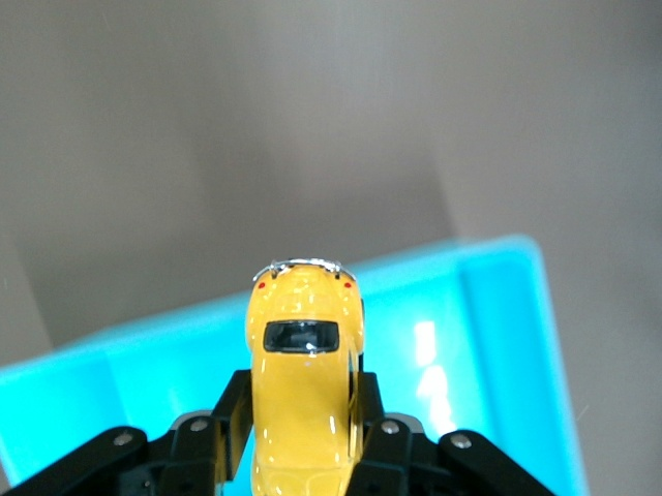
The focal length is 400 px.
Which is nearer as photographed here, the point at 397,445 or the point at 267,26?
the point at 397,445

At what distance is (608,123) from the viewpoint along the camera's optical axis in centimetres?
30.6

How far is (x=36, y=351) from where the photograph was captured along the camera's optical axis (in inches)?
12.64

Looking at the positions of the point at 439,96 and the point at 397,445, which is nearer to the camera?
the point at 397,445

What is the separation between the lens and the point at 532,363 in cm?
24.4

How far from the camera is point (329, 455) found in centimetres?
14.6

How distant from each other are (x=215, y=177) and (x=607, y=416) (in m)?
0.38

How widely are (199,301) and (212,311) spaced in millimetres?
13

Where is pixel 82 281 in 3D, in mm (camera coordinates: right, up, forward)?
(-199, -25, 314)

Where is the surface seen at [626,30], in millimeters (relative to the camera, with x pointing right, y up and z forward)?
(220, 165, 298)

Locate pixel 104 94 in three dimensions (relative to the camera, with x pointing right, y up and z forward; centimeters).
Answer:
(-17.1, 11.7, 29.7)

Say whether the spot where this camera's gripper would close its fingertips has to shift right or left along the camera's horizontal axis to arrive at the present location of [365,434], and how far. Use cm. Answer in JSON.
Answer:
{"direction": "right", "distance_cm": 2.1}

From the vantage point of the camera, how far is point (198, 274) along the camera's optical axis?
315mm

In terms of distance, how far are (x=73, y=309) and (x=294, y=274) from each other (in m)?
0.25

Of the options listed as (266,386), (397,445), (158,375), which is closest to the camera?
(397,445)

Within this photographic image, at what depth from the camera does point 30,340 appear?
320 mm

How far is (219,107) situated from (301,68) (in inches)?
2.68

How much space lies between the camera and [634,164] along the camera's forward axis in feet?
1.02

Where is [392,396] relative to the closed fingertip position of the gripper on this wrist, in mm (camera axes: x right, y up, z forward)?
(60, -62, 167)

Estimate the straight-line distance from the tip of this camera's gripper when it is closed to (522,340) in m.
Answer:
0.15

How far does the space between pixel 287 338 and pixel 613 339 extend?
1.019 feet

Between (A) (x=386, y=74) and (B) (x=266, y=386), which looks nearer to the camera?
(B) (x=266, y=386)

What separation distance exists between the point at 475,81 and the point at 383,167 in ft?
0.31

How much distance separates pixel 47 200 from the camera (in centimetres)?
30.6

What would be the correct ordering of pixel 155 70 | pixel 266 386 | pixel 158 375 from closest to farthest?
pixel 266 386 → pixel 155 70 → pixel 158 375

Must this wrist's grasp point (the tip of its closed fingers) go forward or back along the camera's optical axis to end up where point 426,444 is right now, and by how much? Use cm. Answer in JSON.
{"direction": "back", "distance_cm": 4.9}

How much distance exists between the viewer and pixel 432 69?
29.9 centimetres
